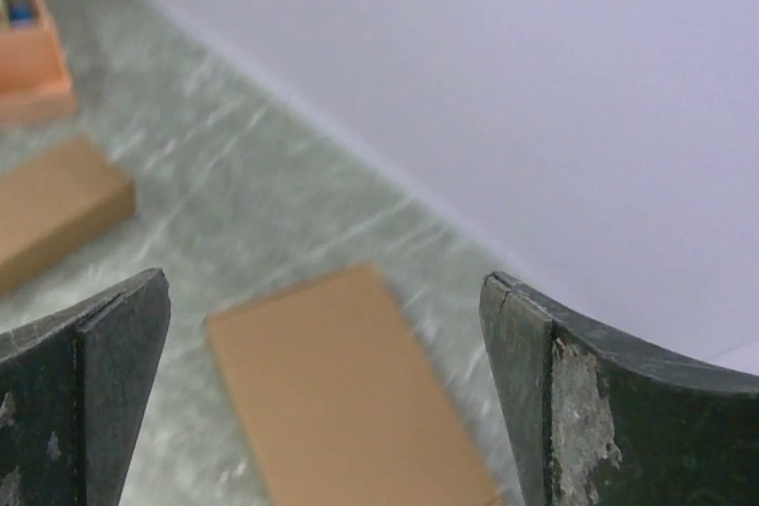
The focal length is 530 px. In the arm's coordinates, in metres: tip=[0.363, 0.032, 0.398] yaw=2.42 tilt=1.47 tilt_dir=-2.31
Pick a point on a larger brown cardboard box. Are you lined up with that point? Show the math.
Larger brown cardboard box: pixel (366, 454)
Where the gripper would land, going straight down: (247, 472)
Gap right in the picture ≈ 0.098 m
Gap up in the picture ≈ 0.010 m
Picture right, in the arm's axes = (cos(yaw), sin(yaw)) = (cos(2.42), sin(2.42)) = (-0.751, 0.661)
Picture up, in the arm's axes = (-sin(yaw), cos(yaw)) = (-0.661, -0.751)
Move = gap right × picture right + gap up × picture up = 0.098 × (-0.751, 0.661) + 0.010 × (-0.661, -0.751) = (-0.080, 0.057) m
New position = tip + move = (0.363, 0.032) + (-0.080, 0.057) = (0.283, 0.089) m
Distance to move = √((-0.080)² + 0.057²) = 0.098 m
Lined up (within 0.02 m)? 0.098 ≥ 0.02, so no
